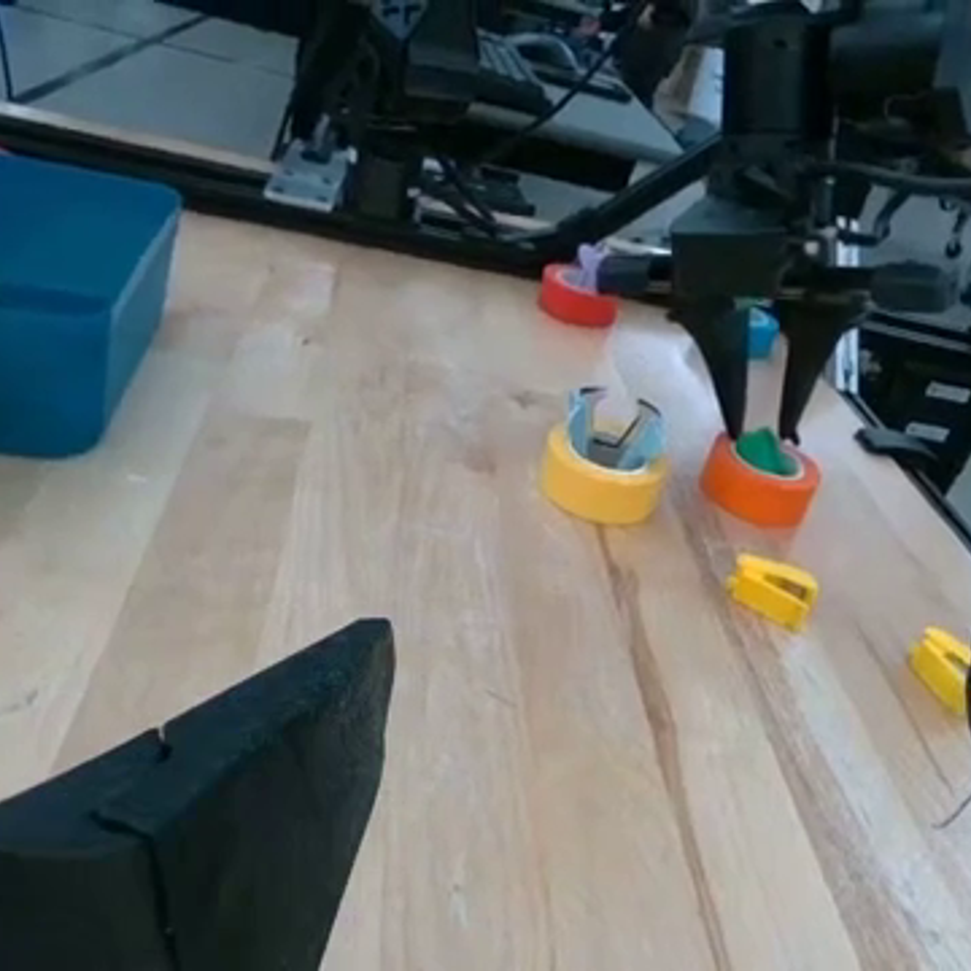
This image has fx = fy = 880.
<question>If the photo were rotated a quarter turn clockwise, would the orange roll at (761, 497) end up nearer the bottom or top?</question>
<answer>bottom</answer>
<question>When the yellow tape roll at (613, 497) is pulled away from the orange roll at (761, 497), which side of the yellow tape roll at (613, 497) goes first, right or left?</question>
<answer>left</answer>
